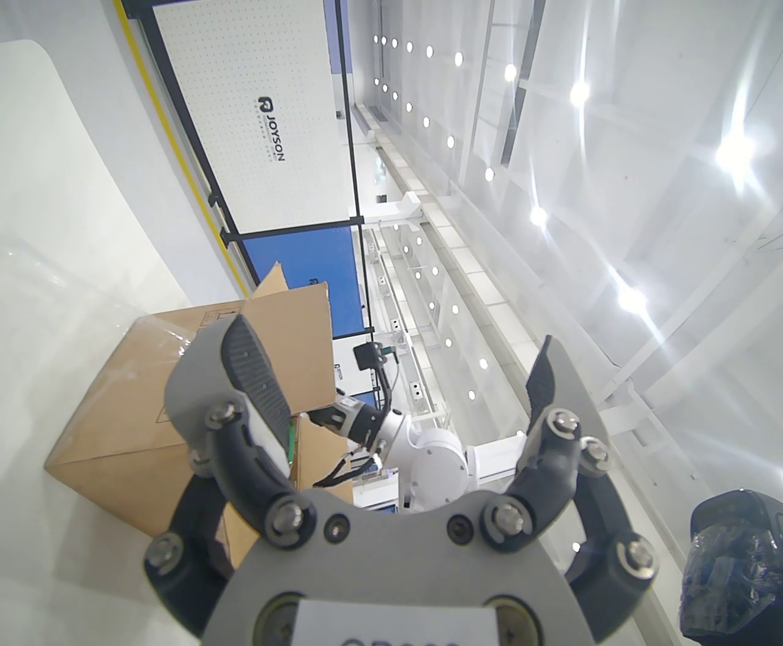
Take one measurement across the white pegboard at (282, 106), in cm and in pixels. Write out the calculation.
Real size ≈ 94.4 cm
Opposite edges: (194, 125), (333, 96)
Size in the image = √((333 − 194)² + (125 − 96)²) = 142 px
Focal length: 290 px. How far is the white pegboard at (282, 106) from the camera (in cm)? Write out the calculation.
Depth = focal length × real size / size in the image = 290 × 94.4 / 142 = 192.8 cm
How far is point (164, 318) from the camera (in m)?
0.41
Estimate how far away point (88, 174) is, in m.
0.35
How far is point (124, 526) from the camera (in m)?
0.32
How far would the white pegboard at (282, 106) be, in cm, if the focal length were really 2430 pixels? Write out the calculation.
Depth = focal length × real size / size in the image = 2430 × 94.4 / 142 = 1615.4 cm
